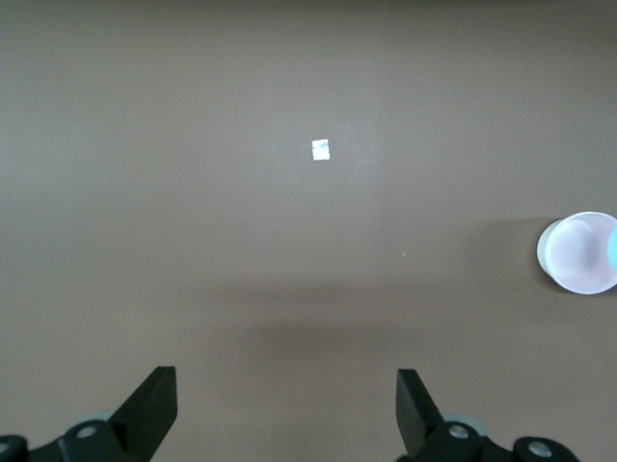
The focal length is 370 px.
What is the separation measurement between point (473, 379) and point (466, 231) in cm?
24.2

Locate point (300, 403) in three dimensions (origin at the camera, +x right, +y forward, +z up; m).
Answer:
(-0.019, 0.617, -0.280)

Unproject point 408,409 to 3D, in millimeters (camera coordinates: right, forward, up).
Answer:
(34, 130, -61)

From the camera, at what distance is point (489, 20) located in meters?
0.56

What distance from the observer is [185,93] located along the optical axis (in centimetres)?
58.3

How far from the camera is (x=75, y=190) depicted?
60.3 centimetres

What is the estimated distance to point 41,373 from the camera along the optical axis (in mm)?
632

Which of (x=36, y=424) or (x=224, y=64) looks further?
(x=36, y=424)

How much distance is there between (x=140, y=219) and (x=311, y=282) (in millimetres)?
296

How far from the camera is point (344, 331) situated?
1.981ft

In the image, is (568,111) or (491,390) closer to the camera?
(568,111)

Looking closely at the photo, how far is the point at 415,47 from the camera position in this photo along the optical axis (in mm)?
563

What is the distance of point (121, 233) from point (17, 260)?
18.6 centimetres

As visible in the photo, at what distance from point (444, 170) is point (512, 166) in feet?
0.34

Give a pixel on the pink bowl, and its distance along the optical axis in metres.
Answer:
(580, 252), 0.571 metres

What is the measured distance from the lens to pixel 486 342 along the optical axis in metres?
0.60

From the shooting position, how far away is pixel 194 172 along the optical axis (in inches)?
23.33
